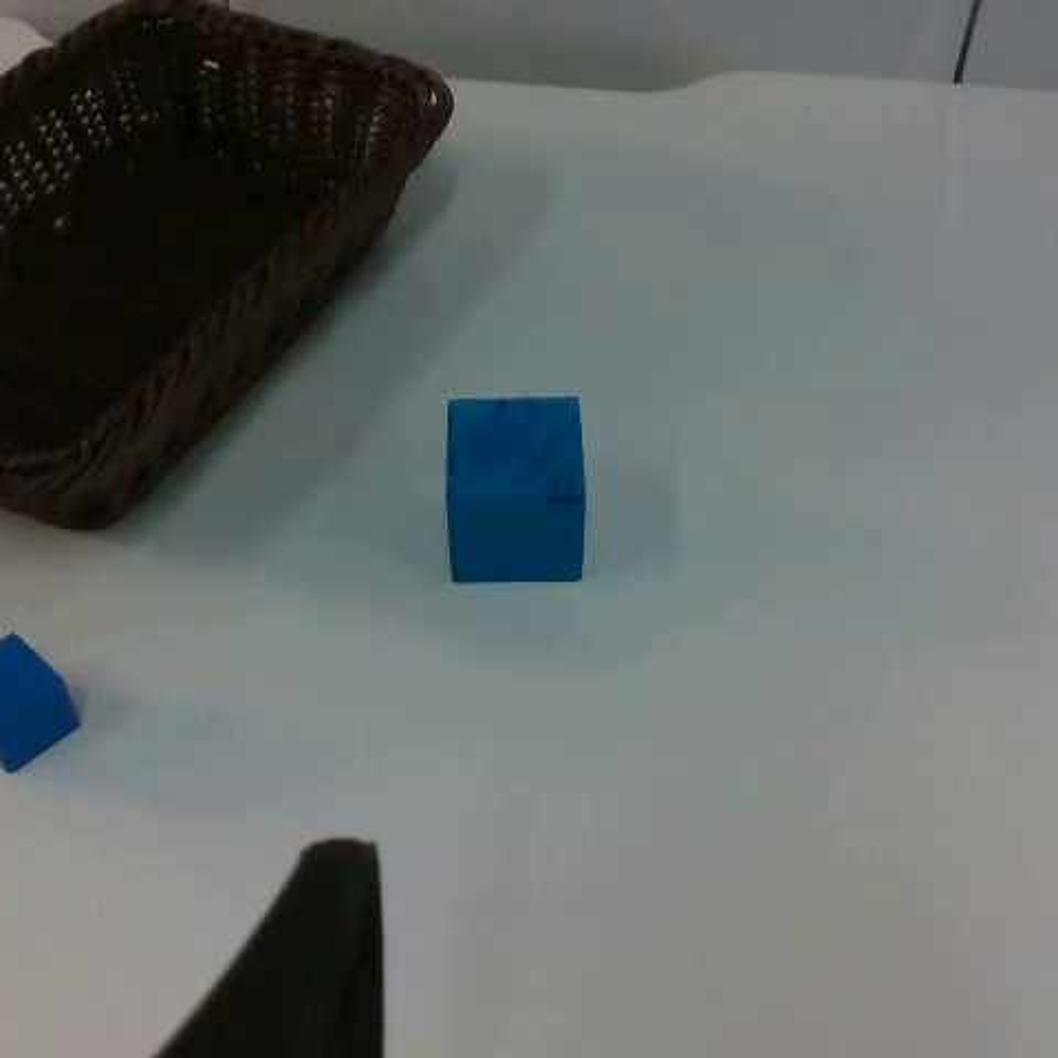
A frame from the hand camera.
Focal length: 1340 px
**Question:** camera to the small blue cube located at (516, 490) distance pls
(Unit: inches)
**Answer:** About 18.4 inches.

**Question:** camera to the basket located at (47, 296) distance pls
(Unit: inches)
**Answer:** About 24.0 inches.

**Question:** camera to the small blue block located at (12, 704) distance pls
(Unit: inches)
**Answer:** About 17.6 inches.

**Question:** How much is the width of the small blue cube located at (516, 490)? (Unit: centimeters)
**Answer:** Probably around 4.8 centimeters.

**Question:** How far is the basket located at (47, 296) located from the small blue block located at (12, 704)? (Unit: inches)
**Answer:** Somewhere around 9.3 inches.

